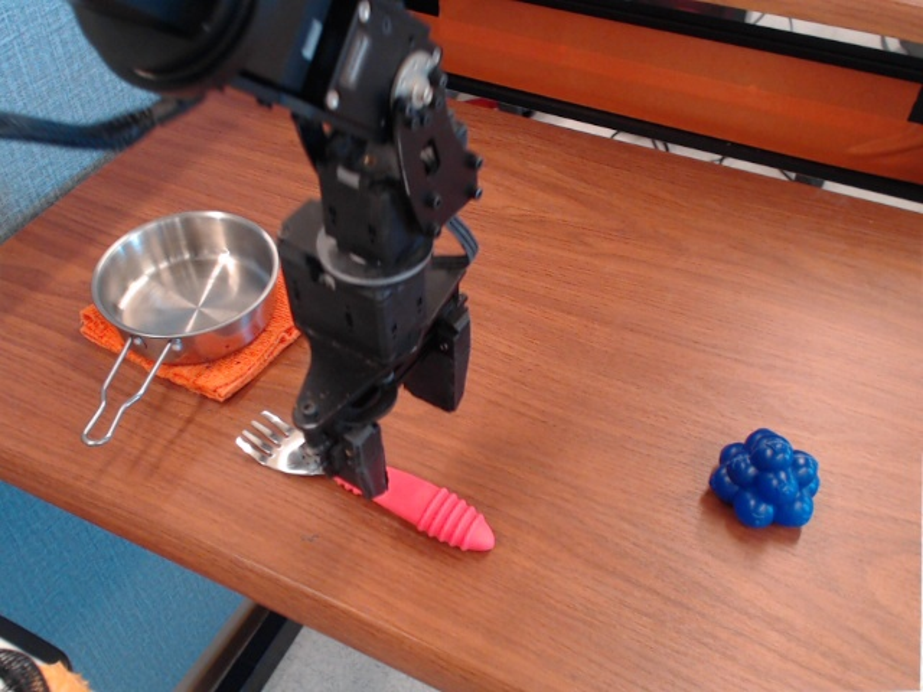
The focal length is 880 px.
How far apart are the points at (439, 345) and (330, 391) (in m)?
0.067
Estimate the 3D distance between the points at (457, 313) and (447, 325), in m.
0.006
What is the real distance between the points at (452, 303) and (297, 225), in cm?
8.0
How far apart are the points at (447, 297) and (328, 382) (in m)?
0.063
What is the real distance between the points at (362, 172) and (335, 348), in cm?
8.0
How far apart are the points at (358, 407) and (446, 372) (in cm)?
5.6
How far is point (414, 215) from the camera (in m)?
0.282
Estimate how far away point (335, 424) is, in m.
0.314
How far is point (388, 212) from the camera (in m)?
0.271
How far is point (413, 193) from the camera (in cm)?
26.4
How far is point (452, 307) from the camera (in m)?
0.360
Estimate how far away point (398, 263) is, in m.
0.288
